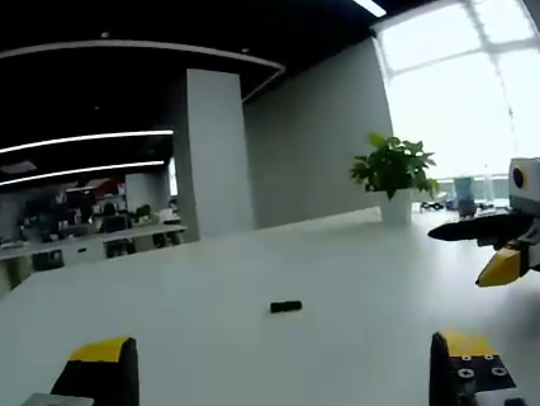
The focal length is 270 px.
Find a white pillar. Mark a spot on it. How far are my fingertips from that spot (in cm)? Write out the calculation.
Where the fingertips would meet: pixel (272, 320), depth ≈ 12.4 cm
White pillar: pixel (216, 207), depth ≈ 282.1 cm
Forward = object depth - fingertip depth = 282.1 - 12.4 = 269.7 cm
Right of the fingertips ≈ -65.0 cm
Down from the fingertips ≈ -15.2 cm
Distance = √(forward² + right² + down²) = √(269.7² + (-65.0)² + (-15.2)²) = 277.8 cm
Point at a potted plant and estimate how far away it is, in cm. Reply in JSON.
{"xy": [396, 165], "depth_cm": 94.0}
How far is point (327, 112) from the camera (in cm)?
289.0
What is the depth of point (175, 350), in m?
0.252
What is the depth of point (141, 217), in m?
4.546
